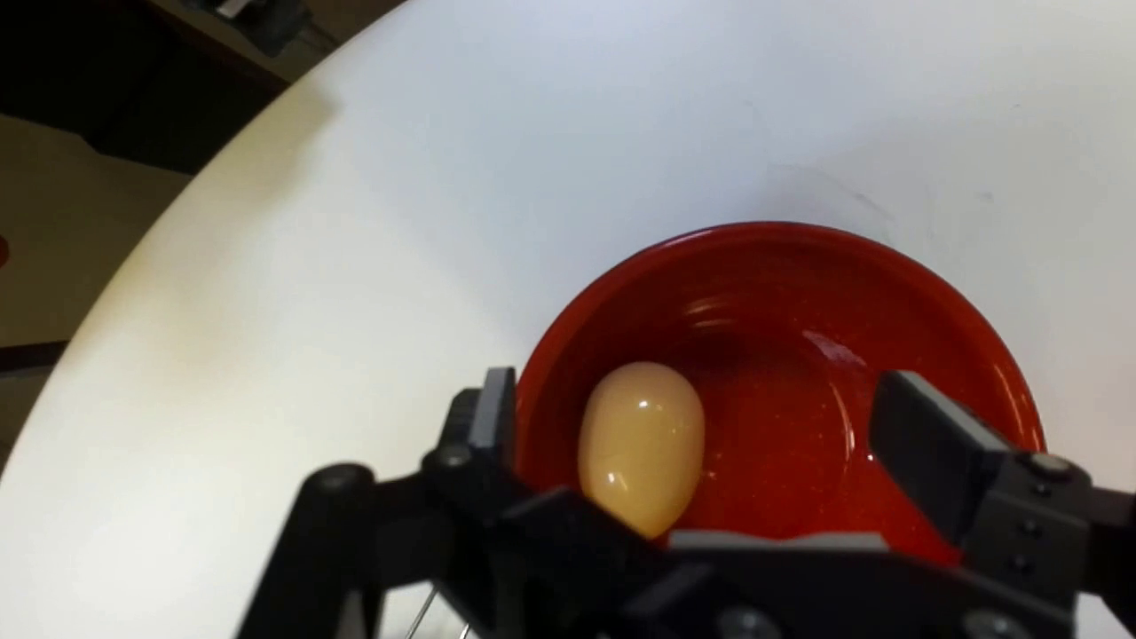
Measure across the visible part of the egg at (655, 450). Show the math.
Actual span ≈ 4.8 cm
Edges: (579, 443), (703, 455)
Span in pixels = √((703 − 579)² + (455 − 443)²) = 125 px
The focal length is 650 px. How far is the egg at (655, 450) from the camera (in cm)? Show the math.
Distance = focal length × actual span / span in pixels = 650 × 4.8 / 125 = 25.0 cm
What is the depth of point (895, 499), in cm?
24.7
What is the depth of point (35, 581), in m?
0.301
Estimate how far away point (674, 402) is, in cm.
24.3
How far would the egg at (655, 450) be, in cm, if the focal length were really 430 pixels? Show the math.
Distance = focal length × actual span / span in pixels = 430 × 4.8 / 125 = 16.5 cm
